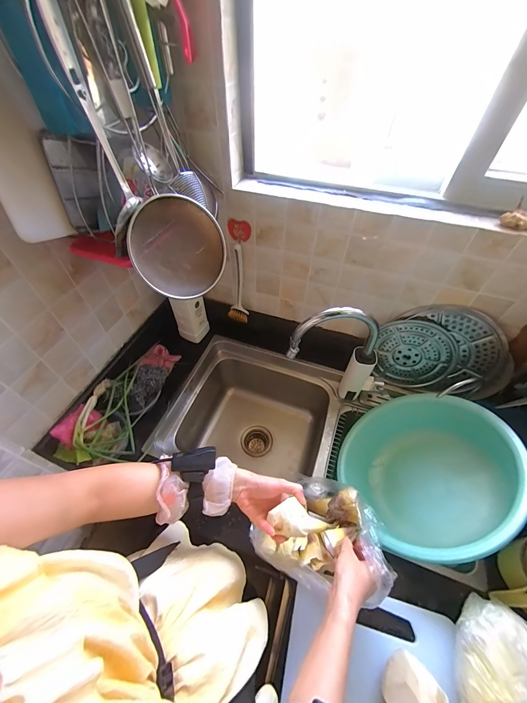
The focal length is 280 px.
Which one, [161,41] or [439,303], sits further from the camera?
[439,303]

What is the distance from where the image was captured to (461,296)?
0.620 m

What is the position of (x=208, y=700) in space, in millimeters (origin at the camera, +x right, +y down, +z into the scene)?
(-61, 387, 306)

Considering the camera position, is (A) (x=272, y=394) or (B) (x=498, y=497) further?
(A) (x=272, y=394)

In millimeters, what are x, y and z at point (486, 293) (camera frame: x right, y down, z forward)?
(482, -126, 598)

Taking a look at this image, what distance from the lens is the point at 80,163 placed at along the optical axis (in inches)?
18.23

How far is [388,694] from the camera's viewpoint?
42.1cm

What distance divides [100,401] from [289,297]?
0.572m

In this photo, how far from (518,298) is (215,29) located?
74.4cm

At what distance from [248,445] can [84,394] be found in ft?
1.848

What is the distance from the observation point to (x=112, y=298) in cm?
69.5

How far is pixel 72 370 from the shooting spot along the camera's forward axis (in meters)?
0.646

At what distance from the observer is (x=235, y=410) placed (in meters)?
1.024

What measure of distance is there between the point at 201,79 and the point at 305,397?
918mm

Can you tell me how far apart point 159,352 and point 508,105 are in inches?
36.02

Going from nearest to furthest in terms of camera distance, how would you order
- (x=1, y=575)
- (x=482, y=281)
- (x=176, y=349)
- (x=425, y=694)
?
(x=1, y=575) < (x=425, y=694) < (x=482, y=281) < (x=176, y=349)

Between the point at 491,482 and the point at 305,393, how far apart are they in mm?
588

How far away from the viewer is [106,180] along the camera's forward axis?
450mm

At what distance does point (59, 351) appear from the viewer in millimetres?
602

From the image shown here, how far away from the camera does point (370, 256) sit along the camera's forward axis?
24.88 inches

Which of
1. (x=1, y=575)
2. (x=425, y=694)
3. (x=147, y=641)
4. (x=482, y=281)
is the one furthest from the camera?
(x=482, y=281)

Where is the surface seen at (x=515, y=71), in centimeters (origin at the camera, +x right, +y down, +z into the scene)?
(38.1, -42.2, 41.8)

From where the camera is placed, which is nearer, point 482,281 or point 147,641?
point 147,641
